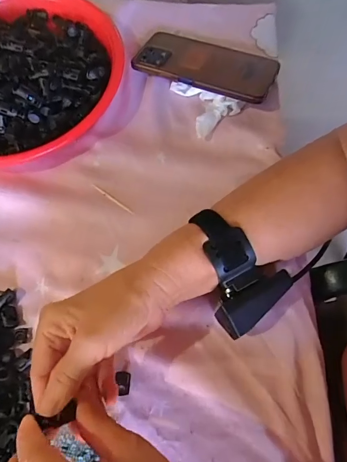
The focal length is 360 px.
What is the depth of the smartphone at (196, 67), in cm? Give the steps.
Opposite edges: (139, 50), (272, 84)
Physical size across the line of sight ~ 16.0 cm
Size in pixels = sqrt((272 - 139)**2 + (84 - 50)**2) = 137 px
Depth = focal length * physical size / size in pixels = 360 * 16.0 / 137 = 42.0 cm
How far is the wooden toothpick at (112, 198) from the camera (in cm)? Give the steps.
Opposite edges: (93, 185), (132, 214)
Physical size across the line of sight ~ 5.2 cm
Size in pixels = sqrt((132 - 93)**2 + (214 - 185)**2) = 49 px
Depth = focal length * physical size / size in pixels = 360 * 5.2 / 49 = 38.2 cm
